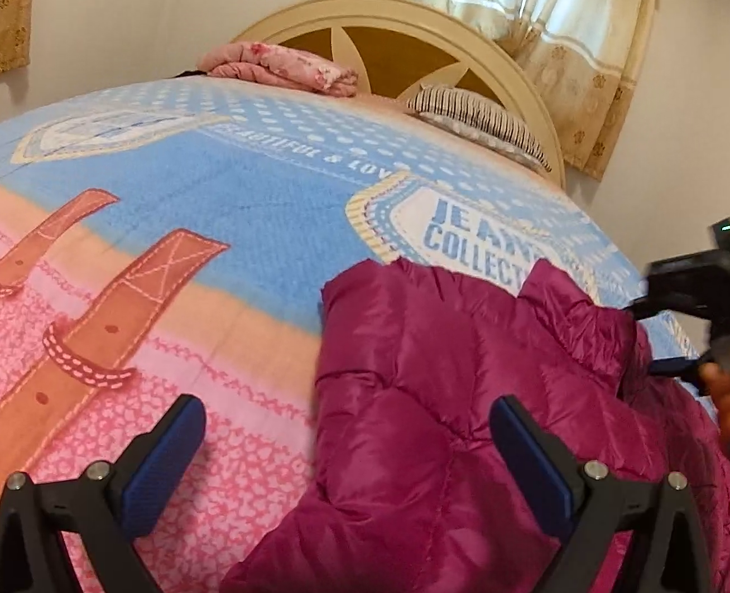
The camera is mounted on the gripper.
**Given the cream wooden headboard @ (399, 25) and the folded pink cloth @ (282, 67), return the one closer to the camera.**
folded pink cloth

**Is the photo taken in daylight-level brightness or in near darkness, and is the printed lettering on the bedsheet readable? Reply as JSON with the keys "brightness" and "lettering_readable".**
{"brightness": "daylight-level", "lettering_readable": true}

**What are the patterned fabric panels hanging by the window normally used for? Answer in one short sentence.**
They are curtains, used to block light and give privacy.

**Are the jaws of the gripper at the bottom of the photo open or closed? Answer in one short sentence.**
The gripper's jaws are open.

